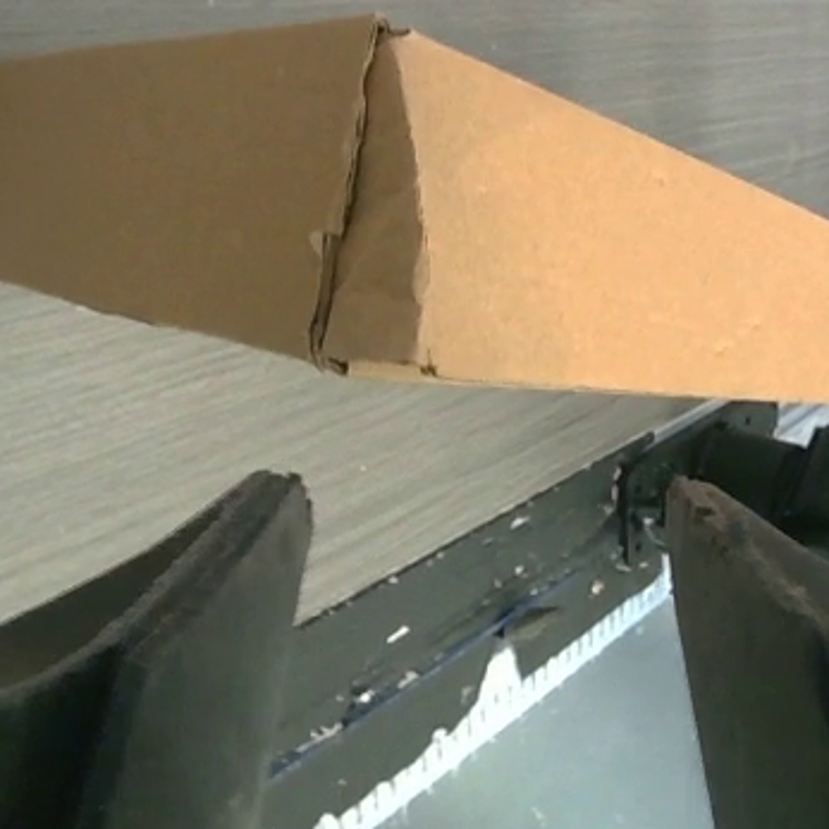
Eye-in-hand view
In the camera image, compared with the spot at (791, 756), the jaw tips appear higher.
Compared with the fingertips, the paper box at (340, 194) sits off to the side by 2.4 cm left.
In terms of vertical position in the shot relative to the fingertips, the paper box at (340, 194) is further up.
